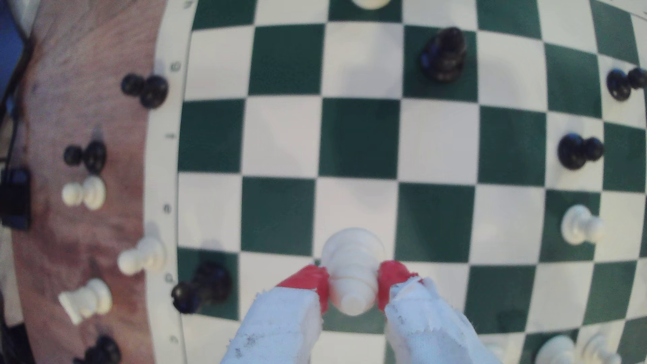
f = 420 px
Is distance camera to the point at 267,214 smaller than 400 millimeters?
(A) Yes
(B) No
A
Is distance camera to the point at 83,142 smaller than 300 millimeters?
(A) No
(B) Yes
B
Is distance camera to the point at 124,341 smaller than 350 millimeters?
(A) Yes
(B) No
A
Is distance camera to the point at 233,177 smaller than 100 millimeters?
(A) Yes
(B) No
B
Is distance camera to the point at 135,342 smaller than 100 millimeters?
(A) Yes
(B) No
B
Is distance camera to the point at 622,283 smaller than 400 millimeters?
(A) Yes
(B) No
A
